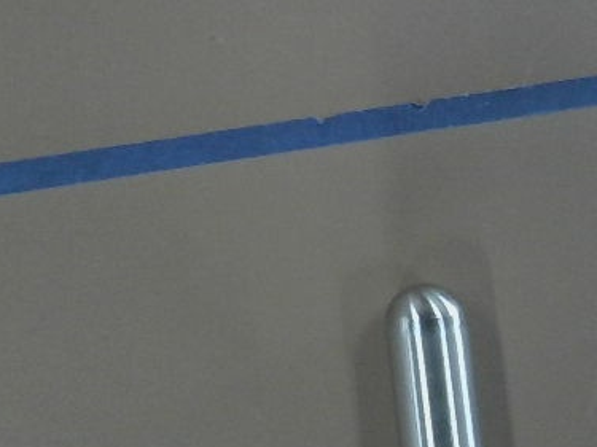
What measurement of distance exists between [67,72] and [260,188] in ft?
0.222

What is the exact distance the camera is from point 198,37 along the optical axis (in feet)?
0.750

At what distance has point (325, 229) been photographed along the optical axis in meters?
0.232

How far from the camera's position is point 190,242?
0.230 m

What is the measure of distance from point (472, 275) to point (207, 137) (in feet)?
0.308

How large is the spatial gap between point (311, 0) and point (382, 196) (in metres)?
0.065

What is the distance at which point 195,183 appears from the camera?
0.753 feet

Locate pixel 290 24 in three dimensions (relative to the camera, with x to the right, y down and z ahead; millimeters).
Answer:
(-2, -62, 230)

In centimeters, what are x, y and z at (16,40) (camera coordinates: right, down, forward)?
(-8.5, -5.5, 22.6)

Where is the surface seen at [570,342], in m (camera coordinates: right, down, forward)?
(0.088, 0.038, 0.235)

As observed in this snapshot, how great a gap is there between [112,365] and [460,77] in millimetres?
140

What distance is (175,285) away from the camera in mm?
230

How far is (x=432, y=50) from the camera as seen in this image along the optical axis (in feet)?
0.760

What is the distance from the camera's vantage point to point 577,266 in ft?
0.771

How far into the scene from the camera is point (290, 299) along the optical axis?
0.760 feet

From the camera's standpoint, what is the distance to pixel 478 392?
0.234 meters

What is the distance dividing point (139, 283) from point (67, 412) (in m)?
0.044

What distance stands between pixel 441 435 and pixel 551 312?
53 mm
